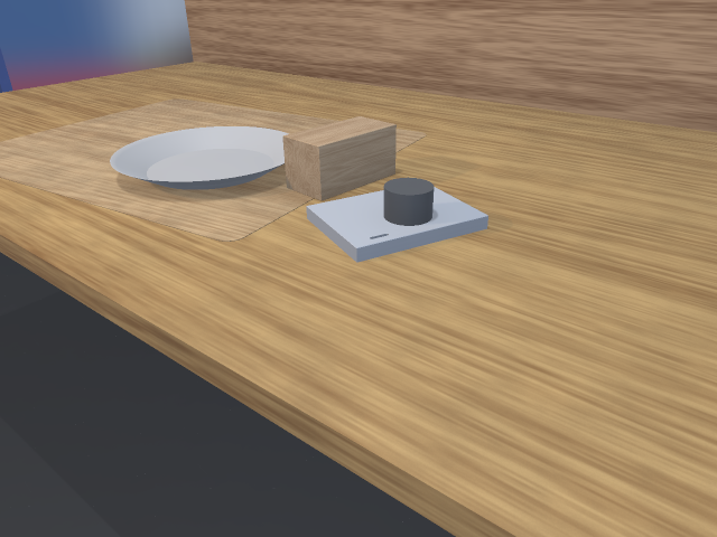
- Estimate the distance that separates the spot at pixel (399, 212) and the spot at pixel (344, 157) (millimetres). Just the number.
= 135
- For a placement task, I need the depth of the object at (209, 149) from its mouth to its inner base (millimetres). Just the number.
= 22
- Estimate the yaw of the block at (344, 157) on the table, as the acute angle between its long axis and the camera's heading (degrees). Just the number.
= 45
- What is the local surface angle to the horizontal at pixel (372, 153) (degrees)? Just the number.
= 90
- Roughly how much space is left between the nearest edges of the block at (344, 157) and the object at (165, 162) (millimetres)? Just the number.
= 10
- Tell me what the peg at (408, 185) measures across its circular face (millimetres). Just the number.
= 48
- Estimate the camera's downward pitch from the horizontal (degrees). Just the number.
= 29
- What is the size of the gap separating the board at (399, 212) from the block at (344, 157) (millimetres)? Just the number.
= 35
